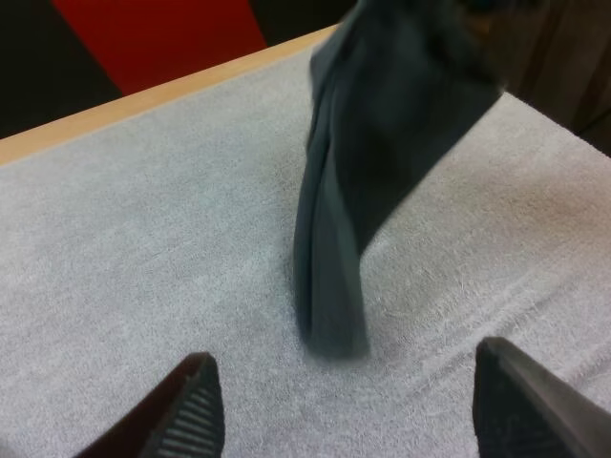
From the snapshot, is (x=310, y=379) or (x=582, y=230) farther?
(x=582, y=230)

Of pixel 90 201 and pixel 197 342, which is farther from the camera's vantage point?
pixel 90 201

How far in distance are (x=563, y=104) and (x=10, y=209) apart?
3.920 feet

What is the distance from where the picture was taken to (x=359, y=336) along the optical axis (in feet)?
1.61

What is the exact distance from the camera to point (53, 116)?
90.7cm

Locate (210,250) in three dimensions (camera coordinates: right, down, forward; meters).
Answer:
(-0.100, 0.011, 0.541)

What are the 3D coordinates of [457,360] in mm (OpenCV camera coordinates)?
(116, 101, 485)

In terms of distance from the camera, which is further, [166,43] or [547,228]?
[166,43]

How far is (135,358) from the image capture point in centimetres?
46.5

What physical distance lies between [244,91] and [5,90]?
38.1 cm

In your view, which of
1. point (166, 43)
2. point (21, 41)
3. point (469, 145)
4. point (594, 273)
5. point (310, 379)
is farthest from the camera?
point (166, 43)

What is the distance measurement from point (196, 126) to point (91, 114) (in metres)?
0.12

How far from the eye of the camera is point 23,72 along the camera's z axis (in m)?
0.83

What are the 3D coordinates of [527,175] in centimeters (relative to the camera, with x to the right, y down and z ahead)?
(23.0, -7.0, 64.3)

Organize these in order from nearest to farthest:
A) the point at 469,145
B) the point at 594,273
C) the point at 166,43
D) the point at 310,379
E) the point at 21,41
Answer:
1. the point at 310,379
2. the point at 594,273
3. the point at 469,145
4. the point at 21,41
5. the point at 166,43

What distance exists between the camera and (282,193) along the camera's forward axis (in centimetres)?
59.7

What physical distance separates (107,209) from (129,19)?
17.23 inches

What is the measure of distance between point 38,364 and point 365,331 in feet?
0.85

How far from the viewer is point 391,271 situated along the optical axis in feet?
1.77

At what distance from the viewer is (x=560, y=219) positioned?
1.955ft

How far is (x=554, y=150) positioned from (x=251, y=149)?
13.55 inches

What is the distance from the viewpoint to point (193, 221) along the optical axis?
562mm

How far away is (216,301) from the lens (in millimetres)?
506
